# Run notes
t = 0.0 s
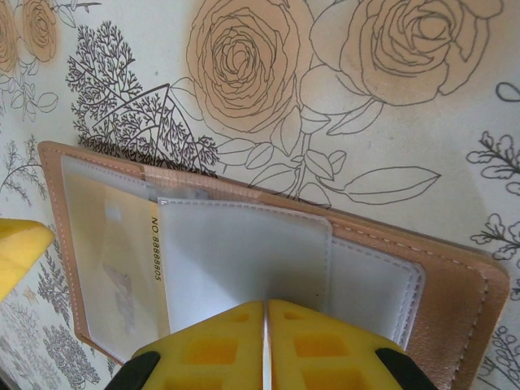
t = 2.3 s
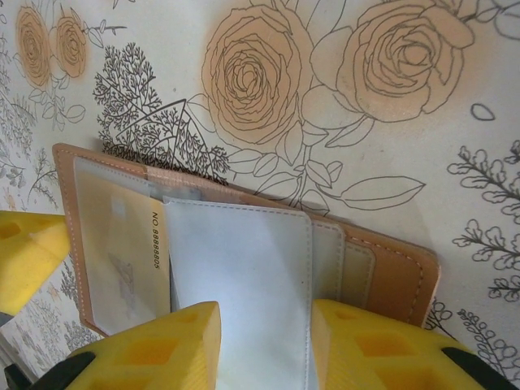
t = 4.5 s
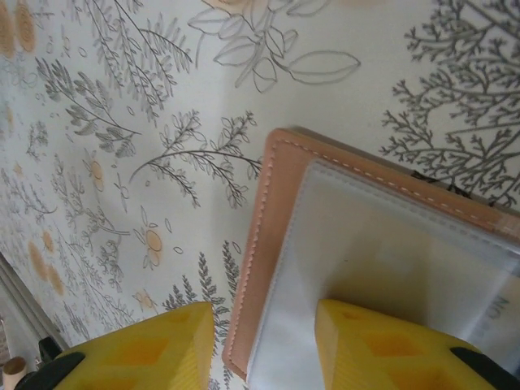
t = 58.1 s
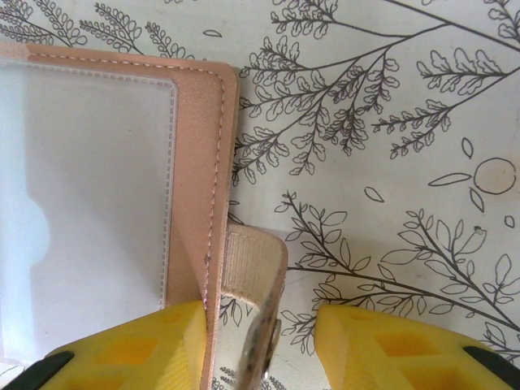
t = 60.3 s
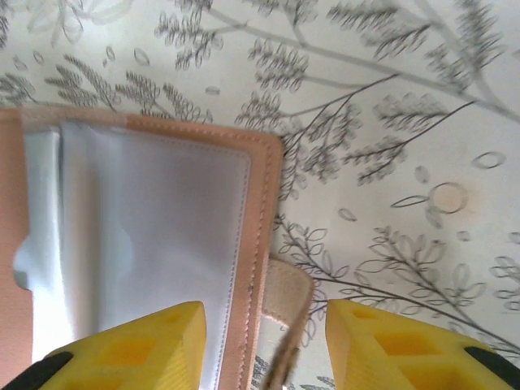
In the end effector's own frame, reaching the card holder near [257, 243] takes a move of 0.3 cm left, 1.1 cm up and 2.2 cm forward.
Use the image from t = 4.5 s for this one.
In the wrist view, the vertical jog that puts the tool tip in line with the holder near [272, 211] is 2.4 cm up.
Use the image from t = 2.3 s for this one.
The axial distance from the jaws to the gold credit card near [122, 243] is 4.9 cm.
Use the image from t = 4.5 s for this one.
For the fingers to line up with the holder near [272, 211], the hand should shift 0.2 cm right.
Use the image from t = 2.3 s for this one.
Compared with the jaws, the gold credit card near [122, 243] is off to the left.
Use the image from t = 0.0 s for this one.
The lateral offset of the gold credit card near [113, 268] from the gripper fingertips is 6.6 cm left.
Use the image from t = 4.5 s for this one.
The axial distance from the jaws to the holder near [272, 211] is 1.9 cm.
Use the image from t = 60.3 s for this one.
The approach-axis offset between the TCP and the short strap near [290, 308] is 1.3 cm.
